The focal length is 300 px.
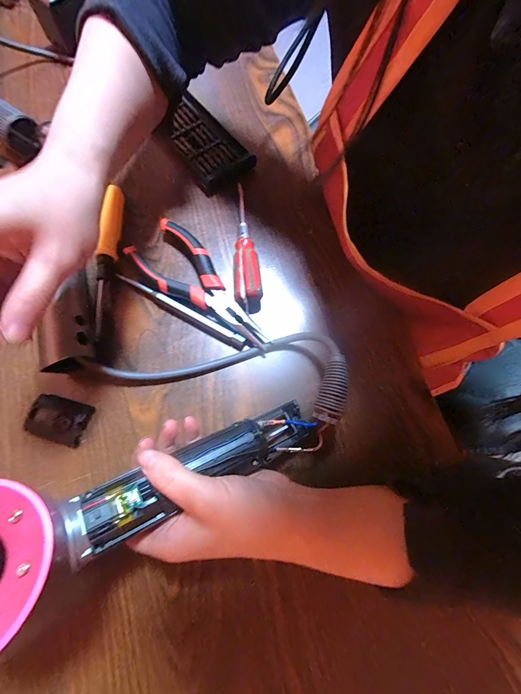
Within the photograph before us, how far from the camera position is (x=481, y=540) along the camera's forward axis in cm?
21.8

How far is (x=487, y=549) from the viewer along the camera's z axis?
0.699ft

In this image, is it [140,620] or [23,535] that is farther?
[140,620]

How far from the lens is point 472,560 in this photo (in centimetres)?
21.4

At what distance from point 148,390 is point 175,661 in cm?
18.5

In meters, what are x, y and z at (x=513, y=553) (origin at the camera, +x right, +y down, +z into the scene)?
(0.172, 0.140, 0.204)

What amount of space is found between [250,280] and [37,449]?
220 millimetres

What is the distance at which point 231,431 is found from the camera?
209 millimetres

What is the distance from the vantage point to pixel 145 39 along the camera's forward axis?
0.706ft

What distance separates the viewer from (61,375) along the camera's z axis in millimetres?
251

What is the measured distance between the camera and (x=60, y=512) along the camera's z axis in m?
0.166

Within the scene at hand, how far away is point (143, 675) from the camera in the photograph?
197 mm

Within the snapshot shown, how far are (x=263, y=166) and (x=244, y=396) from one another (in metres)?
0.254

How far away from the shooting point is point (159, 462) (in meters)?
0.175

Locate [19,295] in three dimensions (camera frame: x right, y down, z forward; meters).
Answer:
(-0.127, -0.027, 0.158)

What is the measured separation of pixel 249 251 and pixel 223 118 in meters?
0.196

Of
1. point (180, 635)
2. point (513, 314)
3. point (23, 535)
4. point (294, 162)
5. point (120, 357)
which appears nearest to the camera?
point (23, 535)

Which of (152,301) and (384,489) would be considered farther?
(152,301)

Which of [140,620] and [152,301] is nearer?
[140,620]

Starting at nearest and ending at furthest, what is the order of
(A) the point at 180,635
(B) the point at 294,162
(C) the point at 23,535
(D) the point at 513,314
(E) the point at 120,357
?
(C) the point at 23,535, (D) the point at 513,314, (A) the point at 180,635, (E) the point at 120,357, (B) the point at 294,162

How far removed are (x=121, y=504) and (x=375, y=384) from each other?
22.8cm

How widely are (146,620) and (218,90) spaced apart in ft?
1.714

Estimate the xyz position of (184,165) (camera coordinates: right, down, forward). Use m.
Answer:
(-0.085, -0.205, 0.339)
